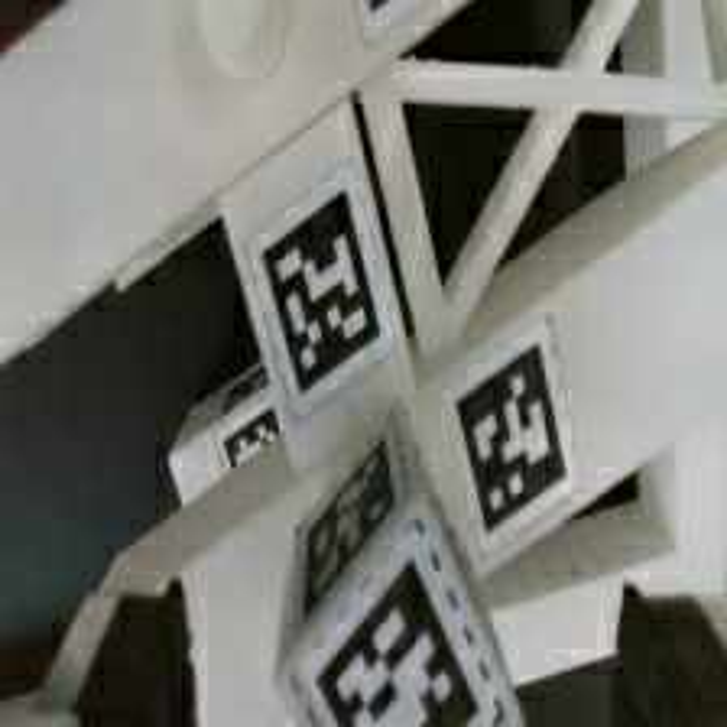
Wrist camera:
Question: Is the width of the square tag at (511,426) smaller than 0.05 meters?
Answer: Yes

Question: Would moving the square tag left or right bring it to the horizontal centre of the image?
Answer: Left

Question: Work out the camera-relative left/right, up/down and forward/back move that takes the slanting white bar at (443,86) to the spot where the square tag at (511,426) is.
Answer: Right 0.016 meters / down 0.043 meters / forward 0.003 meters

